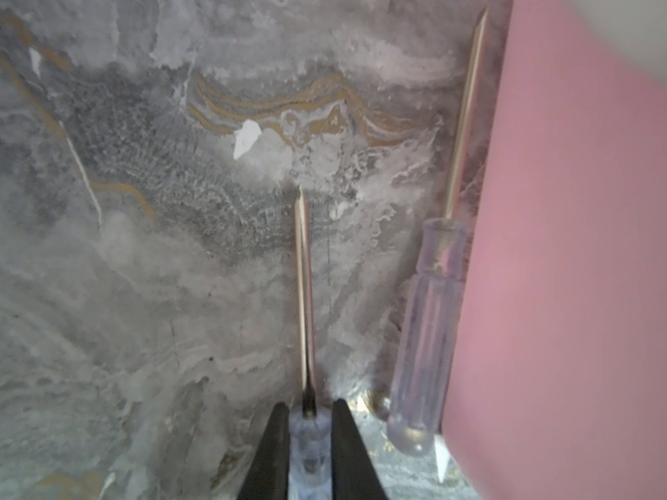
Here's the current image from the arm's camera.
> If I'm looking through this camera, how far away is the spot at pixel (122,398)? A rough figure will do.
Looks like 8 centimetres.
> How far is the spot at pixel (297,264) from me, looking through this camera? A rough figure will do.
I'd estimate 10 centimetres.
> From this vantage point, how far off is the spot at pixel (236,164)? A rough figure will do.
The depth is 9 centimetres.
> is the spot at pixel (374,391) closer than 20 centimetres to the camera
Yep.
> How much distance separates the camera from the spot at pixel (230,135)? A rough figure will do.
9 centimetres, roughly.
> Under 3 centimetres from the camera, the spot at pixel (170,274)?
Nope.
